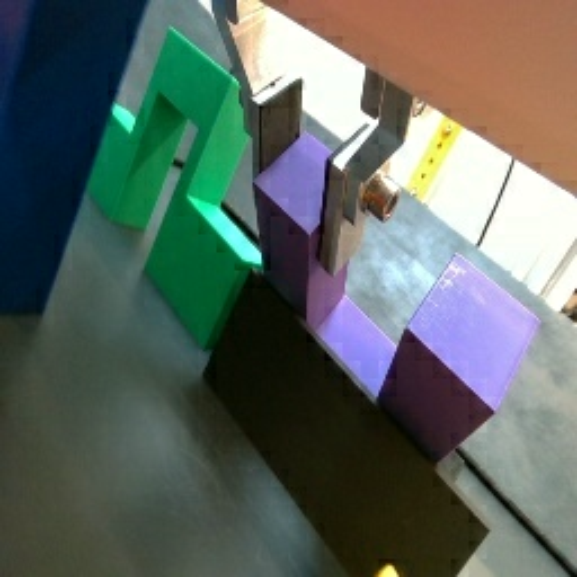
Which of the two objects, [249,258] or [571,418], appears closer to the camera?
[249,258]

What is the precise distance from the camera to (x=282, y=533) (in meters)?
0.134

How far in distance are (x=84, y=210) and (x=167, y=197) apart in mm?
131

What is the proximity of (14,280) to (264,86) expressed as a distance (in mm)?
102

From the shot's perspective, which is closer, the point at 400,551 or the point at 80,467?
the point at 80,467

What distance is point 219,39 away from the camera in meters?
0.563

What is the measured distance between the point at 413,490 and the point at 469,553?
0.075 ft

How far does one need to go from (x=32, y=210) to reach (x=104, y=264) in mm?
76

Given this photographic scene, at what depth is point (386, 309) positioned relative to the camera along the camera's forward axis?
393 mm

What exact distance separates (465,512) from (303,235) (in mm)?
92

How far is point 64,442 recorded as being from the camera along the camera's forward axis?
0.106 meters

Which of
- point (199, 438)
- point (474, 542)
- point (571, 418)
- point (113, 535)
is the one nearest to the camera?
point (113, 535)

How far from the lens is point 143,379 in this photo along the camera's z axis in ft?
0.480

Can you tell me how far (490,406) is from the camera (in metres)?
0.097

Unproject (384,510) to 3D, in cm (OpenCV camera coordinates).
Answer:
(3.9, 6.3, 13.5)

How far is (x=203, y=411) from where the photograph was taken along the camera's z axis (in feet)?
0.514

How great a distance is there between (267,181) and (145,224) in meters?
0.155

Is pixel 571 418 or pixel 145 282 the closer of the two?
pixel 145 282

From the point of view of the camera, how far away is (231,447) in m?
0.151

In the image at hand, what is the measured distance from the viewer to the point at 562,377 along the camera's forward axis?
1.208 ft

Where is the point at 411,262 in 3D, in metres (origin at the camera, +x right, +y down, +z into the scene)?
(0.156, -0.026, 0.423)

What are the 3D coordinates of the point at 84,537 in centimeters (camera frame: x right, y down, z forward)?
(-5.2, 4.8, 9.1)

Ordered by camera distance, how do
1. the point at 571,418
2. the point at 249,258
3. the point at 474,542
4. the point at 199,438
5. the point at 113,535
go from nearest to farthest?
the point at 113,535, the point at 474,542, the point at 199,438, the point at 249,258, the point at 571,418
